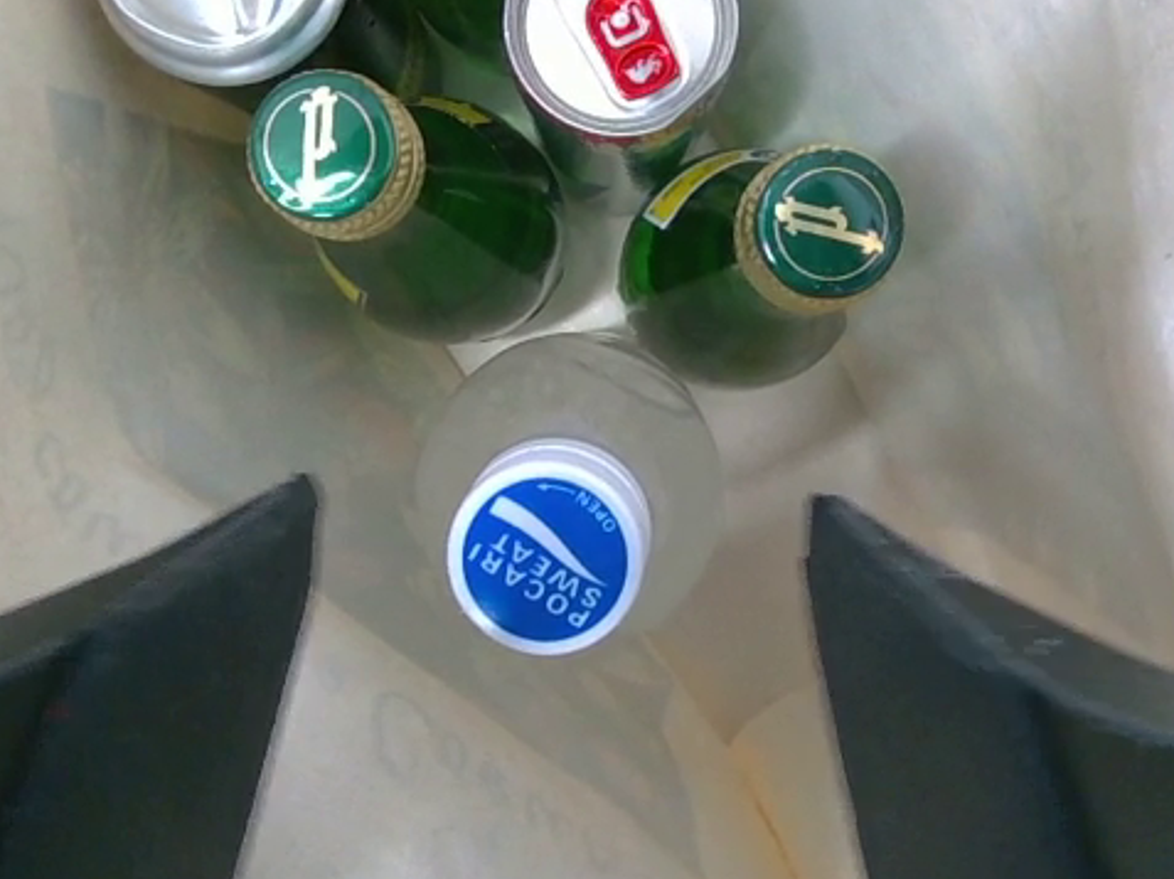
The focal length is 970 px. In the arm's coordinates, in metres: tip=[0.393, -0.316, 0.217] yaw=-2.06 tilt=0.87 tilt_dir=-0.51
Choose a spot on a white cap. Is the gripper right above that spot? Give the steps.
White cap: at (547, 537)
Where the gripper would land: (559, 509)
Gap right in the image ≈ -0.002 m
Gap up in the image ≈ -0.003 m
Image right, in the arm's axes = (cos(yaw), sin(yaw)) = (cos(-2.06), sin(-2.06)) = (-0.470, -0.883)
Image up, in the arm's axes = (-sin(yaw), cos(yaw)) = (0.883, -0.470)
Move = gap right · image right + gap up · image up = -0.002 · (-0.470, -0.883) + (-0.003) · (0.883, -0.470) = (-0.002, 0.003) m
Target = tip + move = (0.393, -0.316) + (-0.002, 0.003) = (0.391, -0.313) m
Distance to move = √((-0.002)² + 0.003²) = 0.004 m
Lined up (within 0.02 m)? 0.004 < 0.02, so yes
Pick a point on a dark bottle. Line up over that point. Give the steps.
Dark bottle: at (345, 156)
Where the gripper would land: (559, 509)
Gap right in the image ≈ -0.036 m
Gap up in the image ≈ 0.057 m
Image right, in the arm's axes = (cos(yaw), sin(yaw)) = (cos(-2.06), sin(-2.06)) = (-0.470, -0.883)
Image up, in the arm's axes = (-sin(yaw), cos(yaw)) = (0.883, -0.470)
Move = gap right · image right + gap up · image up = -0.036 · (-0.470, -0.883) + 0.057 · (0.883, -0.470) = (0.067, 0.005) m
Target = tip + move = (0.393, -0.316) + (0.067, 0.005) = (0.460, -0.311) m
Distance to move = √(0.067² + 0.005²) = 0.067 m
Lined up before the move (within 0.02 m)? 0.067 ≥ 0.02, so no
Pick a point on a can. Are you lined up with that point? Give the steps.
Can: at (618, 18)
Where the gripper would land: (559, 509)
Gap right in the image ≈ 0.011 m
Gap up in the image ≈ 0.099 m
Image right, in the arm's axes = (cos(yaw), sin(yaw)) = (cos(-2.06), sin(-2.06)) = (-0.470, -0.883)
Image up, in the arm's axes = (-sin(yaw), cos(yaw)) = (0.883, -0.470)
Move = gap right · image right + gap up · image up = 0.011 · (-0.470, -0.883) + 0.099 · (0.883, -0.470) = (0.082, -0.056) m
Target = tip + move = (0.393, -0.316) + (0.082, -0.056) = (0.475, -0.372) m
Distance to move = √(0.082² + (-0.056)²) = 0.099 m
Lined up (within 0.02 m)? 0.099 ≥ 0.02, so no
